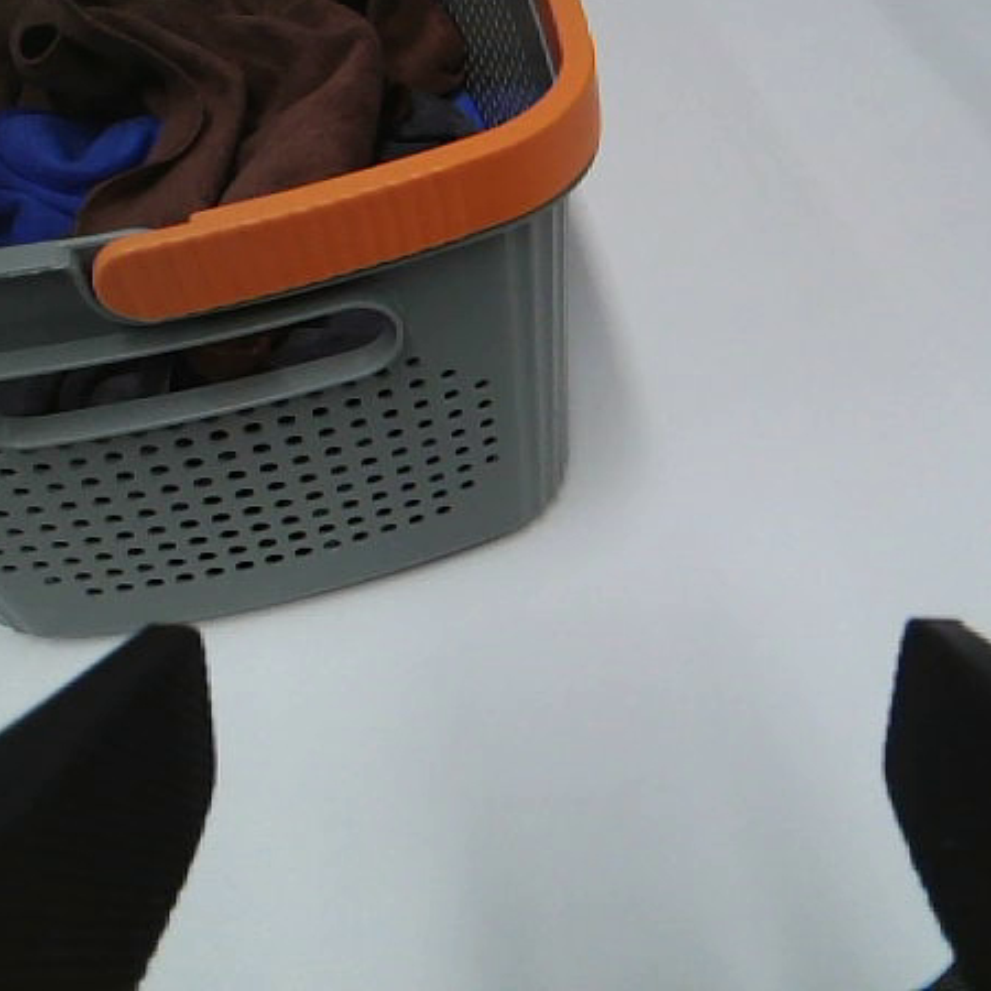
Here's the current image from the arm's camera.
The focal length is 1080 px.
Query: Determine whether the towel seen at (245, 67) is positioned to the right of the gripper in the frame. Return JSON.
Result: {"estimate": false}
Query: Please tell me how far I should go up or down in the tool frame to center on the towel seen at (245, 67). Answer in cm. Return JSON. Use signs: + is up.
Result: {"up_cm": 4.5}
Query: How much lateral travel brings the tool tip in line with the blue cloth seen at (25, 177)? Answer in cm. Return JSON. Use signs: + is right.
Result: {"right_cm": -21.0}
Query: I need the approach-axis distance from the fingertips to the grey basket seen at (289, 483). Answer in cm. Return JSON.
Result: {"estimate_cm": 22.2}
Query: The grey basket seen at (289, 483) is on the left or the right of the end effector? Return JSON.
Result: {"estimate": "left"}
